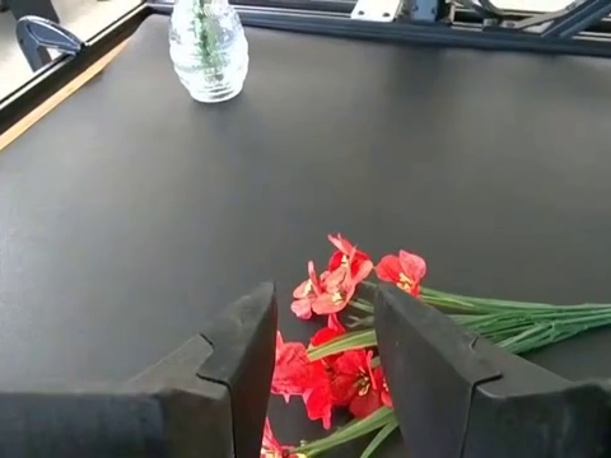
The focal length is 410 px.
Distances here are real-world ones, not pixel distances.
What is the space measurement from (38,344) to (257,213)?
16.2cm

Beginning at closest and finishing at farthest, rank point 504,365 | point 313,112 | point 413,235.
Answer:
point 504,365, point 413,235, point 313,112

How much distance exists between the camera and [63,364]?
228mm

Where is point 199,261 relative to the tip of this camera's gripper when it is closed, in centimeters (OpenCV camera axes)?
(-7.8, 0.2, 16.6)

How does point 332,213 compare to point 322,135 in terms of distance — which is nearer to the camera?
point 332,213

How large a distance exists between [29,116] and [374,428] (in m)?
0.43

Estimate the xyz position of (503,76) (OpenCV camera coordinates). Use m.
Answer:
(0.203, -0.156, 0.428)

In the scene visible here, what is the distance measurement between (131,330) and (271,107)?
250 millimetres

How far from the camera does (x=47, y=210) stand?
31.5 centimetres

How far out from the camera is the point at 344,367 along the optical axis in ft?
0.64

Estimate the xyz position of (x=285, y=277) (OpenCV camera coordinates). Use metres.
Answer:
(-0.013, 0.031, 0.265)

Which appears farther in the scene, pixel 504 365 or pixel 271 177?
pixel 271 177

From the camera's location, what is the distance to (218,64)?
384 mm

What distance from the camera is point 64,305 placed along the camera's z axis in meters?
0.26

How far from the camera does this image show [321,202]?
311mm

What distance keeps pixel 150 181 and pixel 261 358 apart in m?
0.29

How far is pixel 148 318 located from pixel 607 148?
1.242ft

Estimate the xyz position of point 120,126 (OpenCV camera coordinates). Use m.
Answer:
(-0.178, -0.098, 0.390)

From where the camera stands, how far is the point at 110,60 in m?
0.48

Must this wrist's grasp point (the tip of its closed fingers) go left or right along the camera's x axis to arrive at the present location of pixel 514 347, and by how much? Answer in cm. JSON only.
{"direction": "right", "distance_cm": 10.6}

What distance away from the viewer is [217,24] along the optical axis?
0.37m

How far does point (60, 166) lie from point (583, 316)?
1.318 feet

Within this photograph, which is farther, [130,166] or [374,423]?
[130,166]

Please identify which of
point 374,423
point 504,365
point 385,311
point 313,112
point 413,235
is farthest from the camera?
point 313,112

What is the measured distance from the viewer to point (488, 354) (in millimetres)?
68

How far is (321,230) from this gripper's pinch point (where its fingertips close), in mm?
183

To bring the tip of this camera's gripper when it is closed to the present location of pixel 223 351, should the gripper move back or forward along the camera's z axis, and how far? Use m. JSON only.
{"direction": "back", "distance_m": 0.043}
